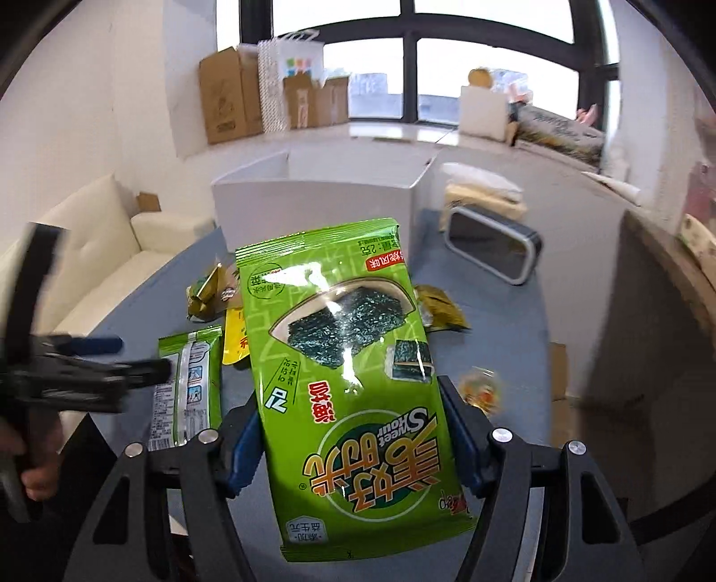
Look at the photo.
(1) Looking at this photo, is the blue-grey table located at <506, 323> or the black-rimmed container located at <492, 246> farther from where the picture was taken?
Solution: The black-rimmed container.
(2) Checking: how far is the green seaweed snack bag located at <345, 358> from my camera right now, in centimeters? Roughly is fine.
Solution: 10cm.
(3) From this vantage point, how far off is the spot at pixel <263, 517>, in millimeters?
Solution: 141mm.
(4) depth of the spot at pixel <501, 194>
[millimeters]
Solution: 344mm.
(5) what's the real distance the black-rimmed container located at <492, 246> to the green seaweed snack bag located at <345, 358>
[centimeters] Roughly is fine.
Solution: 30cm.
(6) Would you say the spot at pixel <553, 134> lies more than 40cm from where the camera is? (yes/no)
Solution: Yes.
